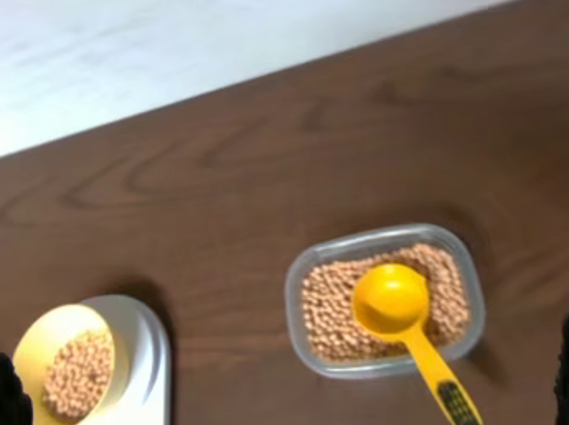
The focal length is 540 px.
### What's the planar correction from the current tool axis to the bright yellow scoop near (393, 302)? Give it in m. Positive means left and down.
-0.101, 0.200

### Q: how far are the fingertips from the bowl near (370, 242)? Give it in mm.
395

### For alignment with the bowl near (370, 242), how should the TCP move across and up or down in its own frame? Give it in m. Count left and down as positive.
-0.085, 0.165

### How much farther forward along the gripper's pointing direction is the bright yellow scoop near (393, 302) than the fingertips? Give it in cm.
30.9

